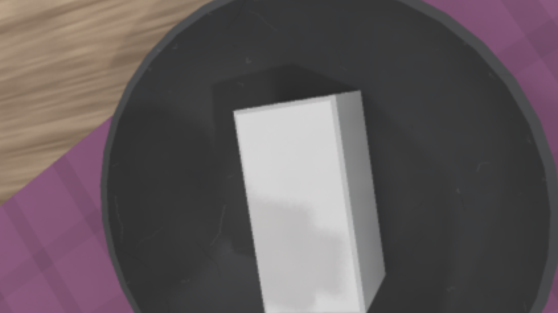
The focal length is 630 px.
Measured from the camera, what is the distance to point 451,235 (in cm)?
23.4

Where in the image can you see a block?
(312, 205)

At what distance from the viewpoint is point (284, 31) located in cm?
22.9

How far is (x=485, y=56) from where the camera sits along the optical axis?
19.0cm

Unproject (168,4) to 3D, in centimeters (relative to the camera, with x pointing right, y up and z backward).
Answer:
(-4.7, 6.5, -26.6)

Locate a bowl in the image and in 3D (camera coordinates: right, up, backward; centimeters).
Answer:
(429, 185), at (5.5, -1.1, -23.8)

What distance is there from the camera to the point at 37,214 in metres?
0.30

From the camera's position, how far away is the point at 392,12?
0.672 feet

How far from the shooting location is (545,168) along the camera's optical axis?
0.620 ft

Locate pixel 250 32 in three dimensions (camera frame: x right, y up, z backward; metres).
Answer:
(-0.011, 0.045, -0.229)

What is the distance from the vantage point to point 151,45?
0.889 feet

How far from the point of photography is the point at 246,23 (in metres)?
0.22
